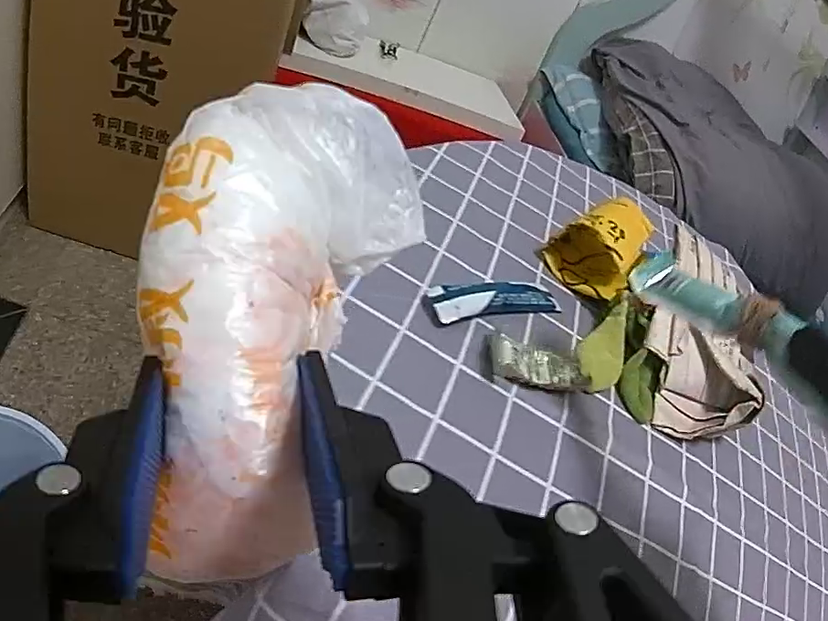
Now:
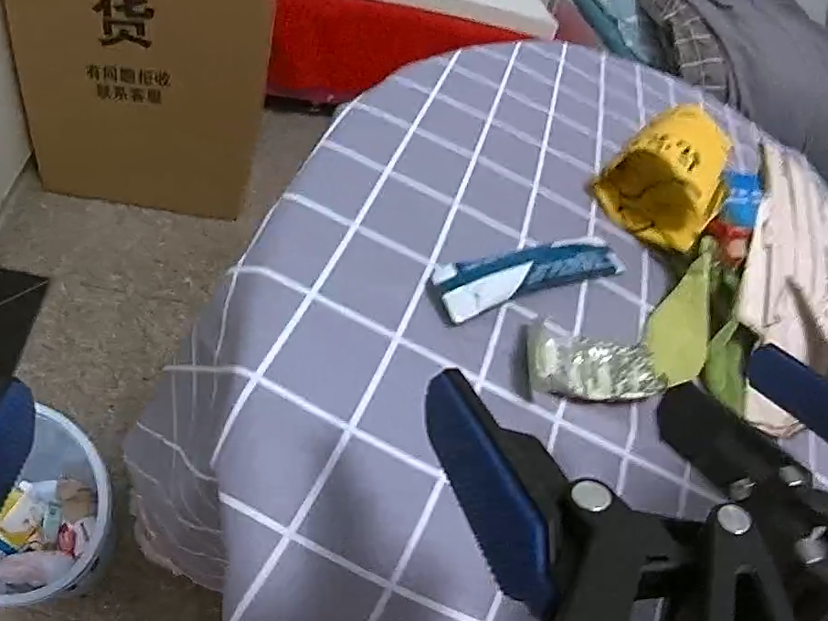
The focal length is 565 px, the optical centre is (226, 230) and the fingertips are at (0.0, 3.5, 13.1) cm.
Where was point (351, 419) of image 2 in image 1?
[374, 375]
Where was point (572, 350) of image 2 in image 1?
[522, 351]
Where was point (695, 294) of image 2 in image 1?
[615, 329]
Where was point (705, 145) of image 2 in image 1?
[630, 225]
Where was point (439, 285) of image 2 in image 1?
[431, 298]
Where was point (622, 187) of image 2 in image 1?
[564, 255]
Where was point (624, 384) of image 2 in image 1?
[559, 378]
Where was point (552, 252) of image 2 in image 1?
[510, 287]
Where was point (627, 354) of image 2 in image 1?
[562, 360]
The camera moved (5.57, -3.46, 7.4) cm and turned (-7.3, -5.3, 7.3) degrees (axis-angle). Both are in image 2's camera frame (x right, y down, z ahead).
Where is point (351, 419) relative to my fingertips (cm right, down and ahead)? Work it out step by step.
In image 1: (374, 375)
Lens distortion: small
Without the rotation = (374, 375) rotated by (7.3, 5.3, -7.3) degrees = (440, 280)
Disparity in y = 280 − 419 = -139 px
Pixels from centre = 280 − 230 = 50 px
Depth = (focal length × move down − pixels from centre × move ahead) ÷ disparity = (565 × (-3.46) − 50 × 7.4) ÷ (-139) = (-1954.9 − 370) ÷ (-139) = -2324.9 ÷ (-139) = 16.7 cm
Right of the camera ≈ 3.9 cm
Down from the camera ≈ 5.9 cm
From the fingertips = (right, down, depth) − fingertips = (3.9, 5.9, 16.7) − (0.0, 3.5, 13.1) = (3.9, 2.4, 3.6) cm
Between the fingers? no
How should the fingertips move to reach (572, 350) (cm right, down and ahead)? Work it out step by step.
In image 1: (522, 351)
Lens distortion: large, but it has little effect on this depth
Without the rotation = (522, 351) rotated by (7.3, 5.3, -7.3) degrees = (596, 239)
Disparity in y = 239 − 350 = -111 px
Pixels from centre = 239 − 230 = 9 px
Depth = (focal length × move down − pixels from centre × move ahead) ÷ disparity = (565 × (-3.46) − 9 × 7.4) ÷ (-111) = (-1954.9 − 66.6) ÷ (-111) = -2021.5 ÷ (-111) = 18.2 cm
Right of the camera ≈ 13.2 cm
Down from the camera ≈ 4.6 cm
From the fingertips = (right, down, depth) − fingertips = (13.2, 4.6, 18.2) − (0.0, 3.5, 13.1) = (13.2, 1.1, 5.1) cm
Between the fingers? no
